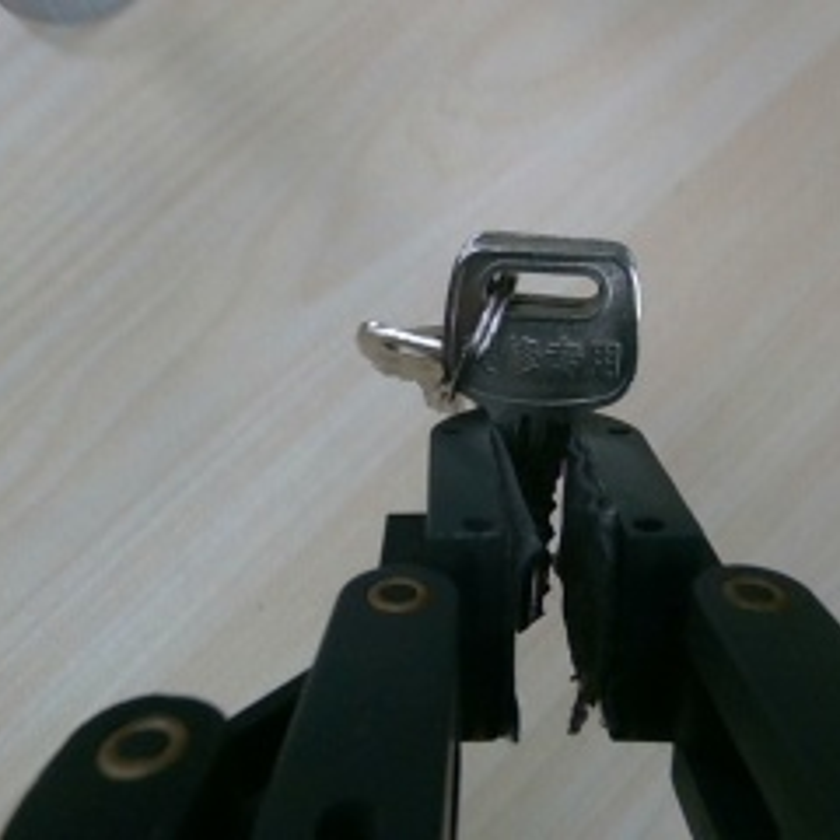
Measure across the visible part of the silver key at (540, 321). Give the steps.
Real span ≈ 2.5 cm
Edges: (535, 411), (546, 240)
Apparent span = sqrt((546 - 535)^2 + (411 - 240)^2) = 171 px
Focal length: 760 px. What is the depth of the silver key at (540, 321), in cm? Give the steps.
Depth = focal length * real span / apparent span = 760 * 2.5 / 171 = 11.1 cm
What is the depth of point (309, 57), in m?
0.239
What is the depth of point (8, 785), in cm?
19.9
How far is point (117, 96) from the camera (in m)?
0.235
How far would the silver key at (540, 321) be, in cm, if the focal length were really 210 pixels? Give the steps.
Depth = focal length * real span / apparent span = 210 * 2.5 / 171 = 3.1 cm
